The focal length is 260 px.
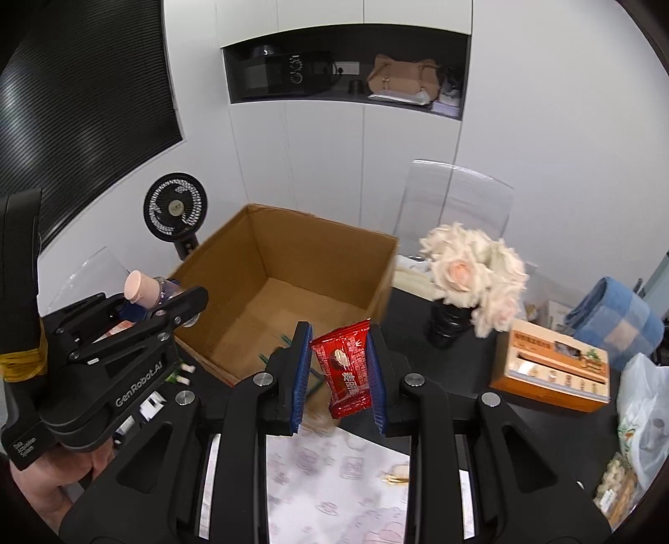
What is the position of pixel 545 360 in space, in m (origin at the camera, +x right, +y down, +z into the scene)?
(0.408, 0.184, 0.353)

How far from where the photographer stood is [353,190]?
130.3 centimetres

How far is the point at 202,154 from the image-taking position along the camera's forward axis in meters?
1.24

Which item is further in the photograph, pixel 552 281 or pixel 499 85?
pixel 552 281

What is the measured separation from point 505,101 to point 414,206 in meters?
0.61

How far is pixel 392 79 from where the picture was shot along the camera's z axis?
1.07 metres

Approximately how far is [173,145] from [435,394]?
147.4cm

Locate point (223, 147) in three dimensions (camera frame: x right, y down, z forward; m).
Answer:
(-0.692, -0.736, 1.369)

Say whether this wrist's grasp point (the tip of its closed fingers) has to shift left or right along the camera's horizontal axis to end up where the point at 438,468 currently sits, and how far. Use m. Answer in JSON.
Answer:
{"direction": "right", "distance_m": 0.023}

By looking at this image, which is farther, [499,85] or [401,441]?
[499,85]

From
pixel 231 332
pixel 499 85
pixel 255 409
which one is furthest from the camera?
pixel 499 85

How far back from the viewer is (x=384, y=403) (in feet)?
0.23

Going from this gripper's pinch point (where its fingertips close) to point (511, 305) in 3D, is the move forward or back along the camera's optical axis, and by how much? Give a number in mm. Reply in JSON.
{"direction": "forward", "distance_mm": 170}

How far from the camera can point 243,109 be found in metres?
1.23

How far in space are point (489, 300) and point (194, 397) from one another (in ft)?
1.16

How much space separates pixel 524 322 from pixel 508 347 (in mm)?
80

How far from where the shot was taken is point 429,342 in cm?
48.0

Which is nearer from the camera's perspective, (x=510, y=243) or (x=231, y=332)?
(x=231, y=332)

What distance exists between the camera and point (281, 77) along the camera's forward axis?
3.525 feet

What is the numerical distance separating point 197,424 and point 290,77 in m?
1.44

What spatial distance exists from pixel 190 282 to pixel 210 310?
79 millimetres

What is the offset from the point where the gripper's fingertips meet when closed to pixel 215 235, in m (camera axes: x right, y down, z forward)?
(-0.202, -0.088, 0.269)

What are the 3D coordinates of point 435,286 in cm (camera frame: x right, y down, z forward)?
(14.7, 2.9, 35.9)

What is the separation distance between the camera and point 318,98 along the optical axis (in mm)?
1078

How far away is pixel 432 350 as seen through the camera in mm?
469

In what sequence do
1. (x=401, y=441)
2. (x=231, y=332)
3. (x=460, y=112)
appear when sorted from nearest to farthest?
(x=401, y=441)
(x=231, y=332)
(x=460, y=112)

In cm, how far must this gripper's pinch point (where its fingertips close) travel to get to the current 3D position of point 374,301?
16.9
